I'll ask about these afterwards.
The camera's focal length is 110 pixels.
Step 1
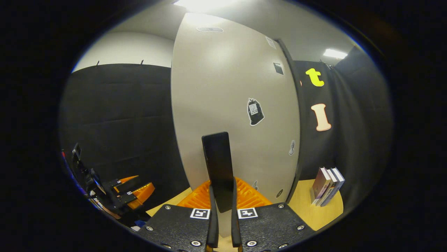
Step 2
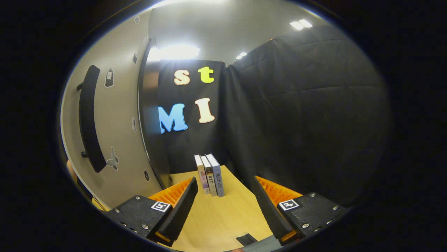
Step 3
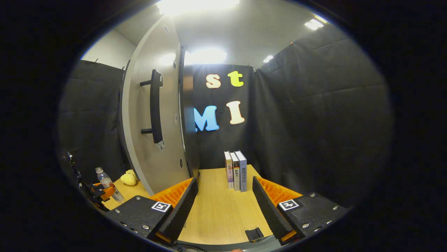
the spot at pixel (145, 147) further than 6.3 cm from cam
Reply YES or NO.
YES
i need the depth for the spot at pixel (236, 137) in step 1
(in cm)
Roughly 17.9 cm
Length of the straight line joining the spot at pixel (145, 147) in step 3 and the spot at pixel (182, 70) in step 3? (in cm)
Roughly 44.4 cm
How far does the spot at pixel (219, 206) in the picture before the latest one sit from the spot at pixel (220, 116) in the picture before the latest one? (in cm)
Roughly 95.8 cm
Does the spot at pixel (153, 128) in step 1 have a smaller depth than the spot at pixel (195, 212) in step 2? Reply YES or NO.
NO
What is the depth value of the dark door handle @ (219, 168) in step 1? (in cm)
Roughly 12.5 cm
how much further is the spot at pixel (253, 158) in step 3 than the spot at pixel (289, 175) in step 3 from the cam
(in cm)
Roughly 44.6 cm
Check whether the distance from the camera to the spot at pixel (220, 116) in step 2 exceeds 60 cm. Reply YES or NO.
YES
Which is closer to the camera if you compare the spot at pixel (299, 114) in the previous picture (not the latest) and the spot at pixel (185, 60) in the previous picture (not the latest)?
The spot at pixel (299, 114) in the previous picture (not the latest)
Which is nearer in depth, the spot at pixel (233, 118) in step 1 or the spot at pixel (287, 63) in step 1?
The spot at pixel (233, 118) in step 1
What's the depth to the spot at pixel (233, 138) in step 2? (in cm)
Roughly 110.0 cm
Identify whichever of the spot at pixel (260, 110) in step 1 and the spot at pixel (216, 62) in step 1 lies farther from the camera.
The spot at pixel (260, 110) in step 1
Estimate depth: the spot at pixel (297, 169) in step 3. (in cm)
Roughly 68.2 cm
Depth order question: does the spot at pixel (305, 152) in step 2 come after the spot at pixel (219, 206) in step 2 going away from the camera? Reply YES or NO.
YES
